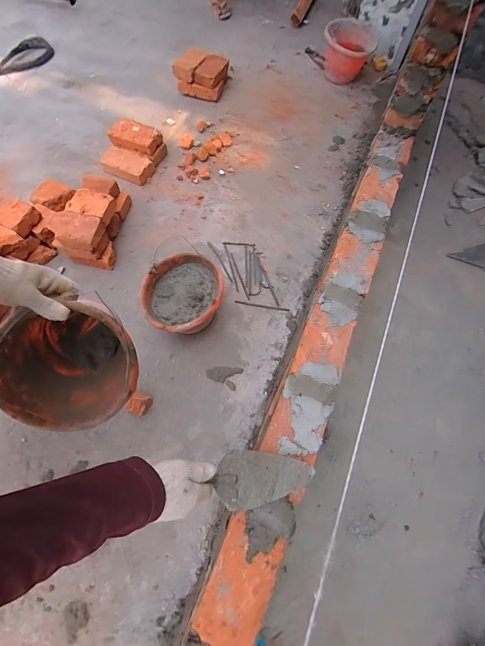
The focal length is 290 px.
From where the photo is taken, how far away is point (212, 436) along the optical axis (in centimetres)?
82.6

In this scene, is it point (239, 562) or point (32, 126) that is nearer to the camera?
point (239, 562)

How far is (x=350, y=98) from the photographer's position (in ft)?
4.597

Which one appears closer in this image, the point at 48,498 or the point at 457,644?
the point at 48,498

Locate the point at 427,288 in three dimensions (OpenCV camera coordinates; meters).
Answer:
(0.649, -0.123, 1.032)

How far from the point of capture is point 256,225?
3.681ft

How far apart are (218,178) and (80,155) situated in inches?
24.00

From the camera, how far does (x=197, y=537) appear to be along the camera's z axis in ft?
2.390

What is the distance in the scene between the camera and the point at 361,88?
144.3 centimetres

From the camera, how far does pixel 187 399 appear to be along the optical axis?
0.873 m

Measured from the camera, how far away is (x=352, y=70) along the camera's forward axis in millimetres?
1426

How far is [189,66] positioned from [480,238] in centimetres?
142.5

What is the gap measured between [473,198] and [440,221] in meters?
0.177

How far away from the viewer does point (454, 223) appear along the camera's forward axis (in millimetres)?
1115

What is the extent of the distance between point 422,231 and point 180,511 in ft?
4.048

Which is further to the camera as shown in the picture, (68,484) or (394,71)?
(394,71)

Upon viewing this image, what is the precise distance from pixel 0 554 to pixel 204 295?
68.4 cm

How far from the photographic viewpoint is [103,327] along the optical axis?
635 millimetres

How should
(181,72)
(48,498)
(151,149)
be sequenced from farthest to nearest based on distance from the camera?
1. (181,72)
2. (151,149)
3. (48,498)

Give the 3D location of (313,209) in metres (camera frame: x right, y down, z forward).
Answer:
(0.278, -0.446, 1.148)

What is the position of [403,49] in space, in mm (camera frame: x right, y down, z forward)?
(788, -1338, 1438)

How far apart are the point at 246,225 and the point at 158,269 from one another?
0.436 m

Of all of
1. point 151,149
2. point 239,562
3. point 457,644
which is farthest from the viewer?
point 151,149
